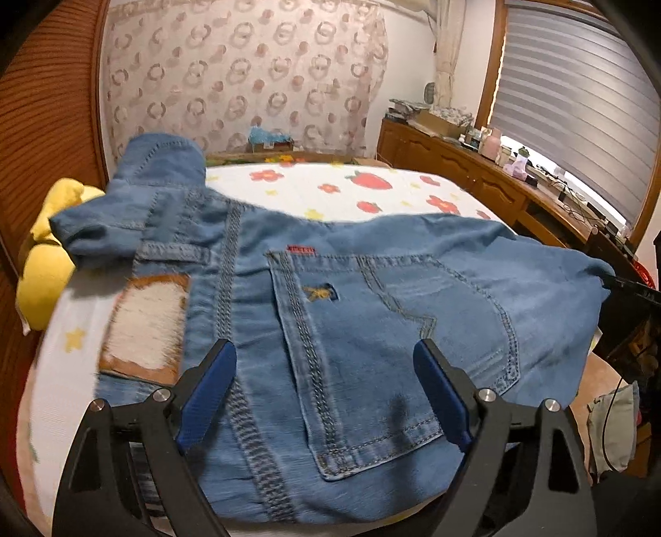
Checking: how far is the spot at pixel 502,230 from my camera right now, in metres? 0.298 metres.
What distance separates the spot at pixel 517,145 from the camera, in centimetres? 119.4 centimetres.
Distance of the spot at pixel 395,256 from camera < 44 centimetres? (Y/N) Y.
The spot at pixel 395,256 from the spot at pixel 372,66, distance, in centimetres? 224.8 centimetres.
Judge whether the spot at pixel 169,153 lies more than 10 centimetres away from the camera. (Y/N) Y.
